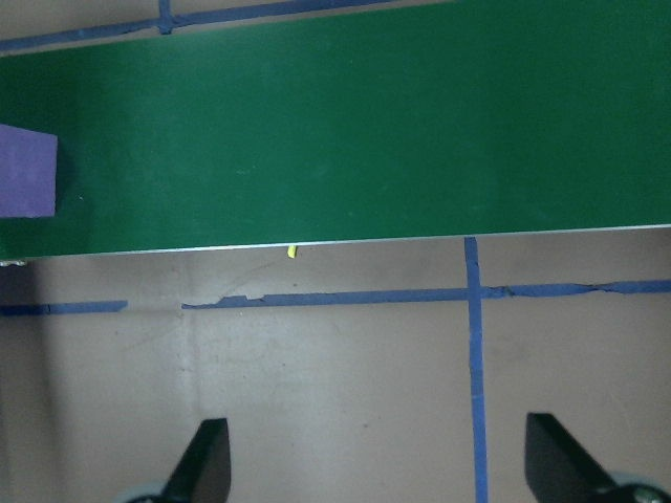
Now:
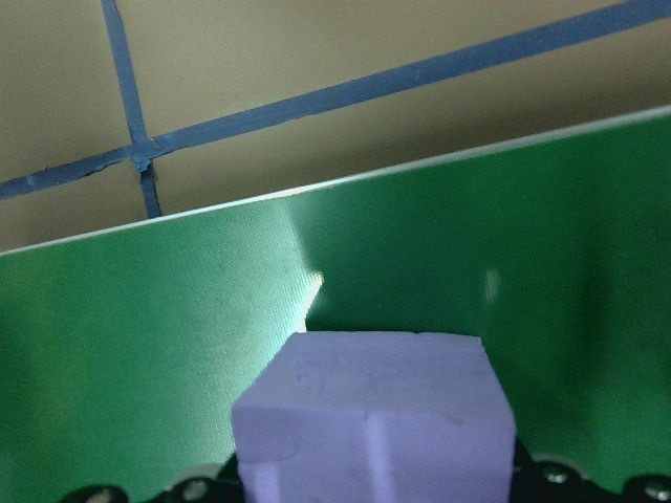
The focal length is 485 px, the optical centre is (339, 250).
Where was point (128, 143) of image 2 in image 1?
[159, 19]
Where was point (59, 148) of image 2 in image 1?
[109, 16]
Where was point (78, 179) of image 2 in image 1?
[119, 37]
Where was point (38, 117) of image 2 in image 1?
out of view
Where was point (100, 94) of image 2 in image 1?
out of view
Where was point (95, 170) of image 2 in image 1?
[133, 33]
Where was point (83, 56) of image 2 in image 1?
out of view
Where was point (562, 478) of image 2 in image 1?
on the gripper
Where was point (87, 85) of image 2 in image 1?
out of view
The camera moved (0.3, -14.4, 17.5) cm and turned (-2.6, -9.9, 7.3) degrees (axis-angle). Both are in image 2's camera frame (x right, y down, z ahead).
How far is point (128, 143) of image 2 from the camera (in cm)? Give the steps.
Same point in image 1: (159, 19)
Lens distortion: small
Corrected for the turn = (159, 19) rotated by (2.6, 9.9, -7.3) degrees = (219, 23)
Shift in y = 23 - 143 = -120 px
Pixels from centre = 23 - 250 = -227 px
Depth = (focal length · move down - pixels from centre · move ahead) / shift = (485 · (-14.4) - (-227) · 17.5) / (-120) = (-6984 - (-3972.5)) / (-120) = -3011.5 / (-120) = 25.1 cm
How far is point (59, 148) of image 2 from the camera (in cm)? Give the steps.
Same point in image 1: (109, 16)
Lens distortion: small
Corrected for the turn = (109, 16) rotated by (2.6, 9.9, -7.3) degrees = (174, 30)
Shift in y = 30 - 148 = -118 px
Pixels from centre = 30 - 250 = -220 px
Depth = (focal length · move down - pixels from centre · move ahead) / shift = (485 · (-14.4) - (-220) · 17.5) / (-118) = (-6984 - (-3850)) / (-118) = -3134 / (-118) = 26.6 cm
